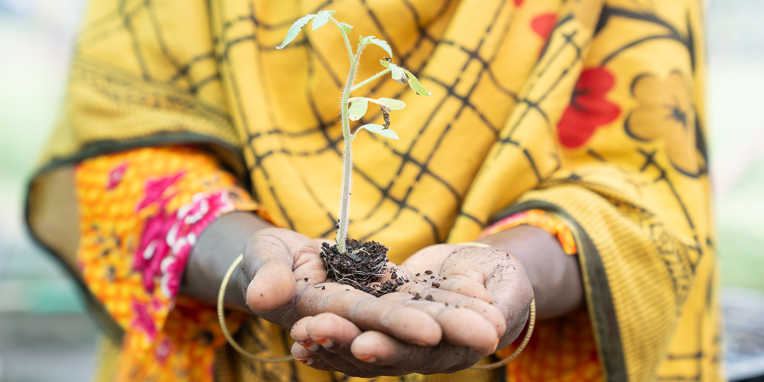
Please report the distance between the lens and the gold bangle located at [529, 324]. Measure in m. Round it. 0.33 m or so.
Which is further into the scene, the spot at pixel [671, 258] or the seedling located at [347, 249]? The spot at pixel [671, 258].
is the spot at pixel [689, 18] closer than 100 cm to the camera yes
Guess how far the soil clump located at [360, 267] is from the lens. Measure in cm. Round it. 32 cm, roughly.
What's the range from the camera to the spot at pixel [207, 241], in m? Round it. About 0.38 m.
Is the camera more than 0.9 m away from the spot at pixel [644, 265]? no
